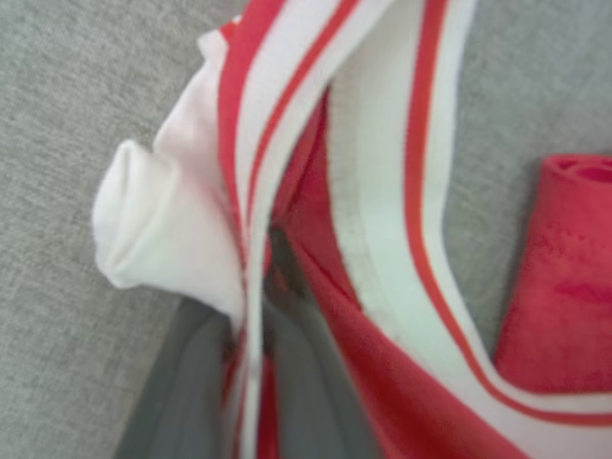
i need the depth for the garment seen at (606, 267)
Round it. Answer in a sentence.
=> Looking through the camera, the garment seen at (606, 267) is about 5 inches away.
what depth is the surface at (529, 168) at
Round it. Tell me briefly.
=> The surface at (529, 168) is at a depth of 5 inches.
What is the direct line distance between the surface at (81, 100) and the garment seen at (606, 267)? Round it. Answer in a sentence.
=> The vector from the surface at (81, 100) to the garment seen at (606, 267) has a length of 5 inches.
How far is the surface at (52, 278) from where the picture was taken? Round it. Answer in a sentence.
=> In this image, the depth of the surface at (52, 278) is roughly 3 inches.
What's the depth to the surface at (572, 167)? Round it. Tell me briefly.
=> The camera depth at the surface at (572, 167) is 5 inches.
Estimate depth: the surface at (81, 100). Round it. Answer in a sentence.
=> The range from the camera to the surface at (81, 100) is 3 inches.
